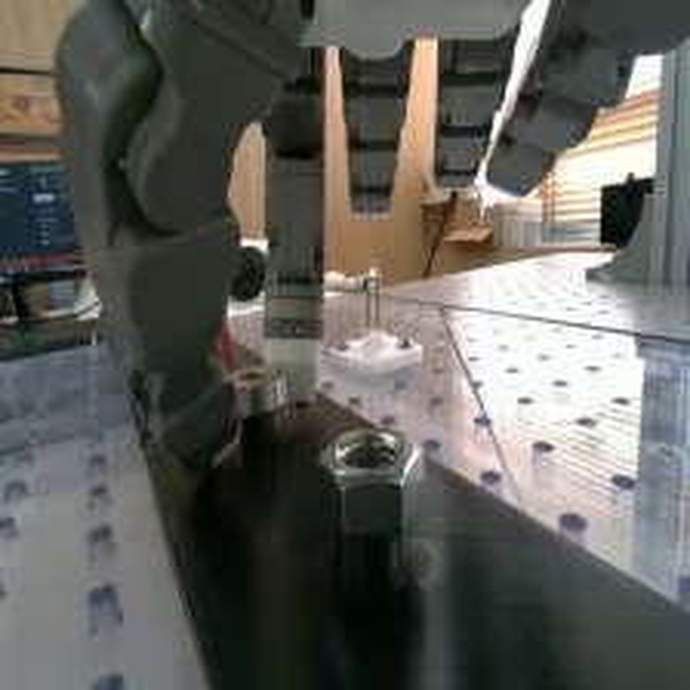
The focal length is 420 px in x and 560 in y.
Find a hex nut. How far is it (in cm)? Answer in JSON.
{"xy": [371, 478], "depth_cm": 7.6}
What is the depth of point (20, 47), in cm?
209.5
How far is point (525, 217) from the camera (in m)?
2.800
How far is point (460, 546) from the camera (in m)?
0.089
